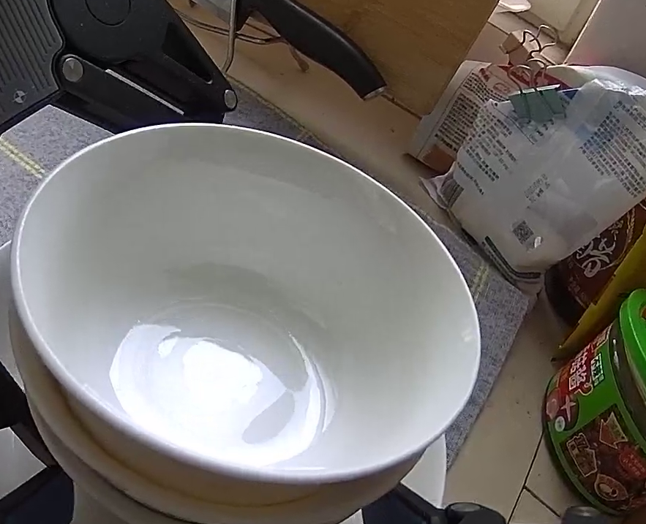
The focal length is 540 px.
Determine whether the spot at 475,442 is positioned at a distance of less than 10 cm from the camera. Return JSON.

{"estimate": false}

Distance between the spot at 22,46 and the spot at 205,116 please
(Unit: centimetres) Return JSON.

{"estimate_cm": 7.6}

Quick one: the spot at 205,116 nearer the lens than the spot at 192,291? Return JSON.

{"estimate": false}

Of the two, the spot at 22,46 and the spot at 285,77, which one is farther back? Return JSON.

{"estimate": "spot at 285,77"}

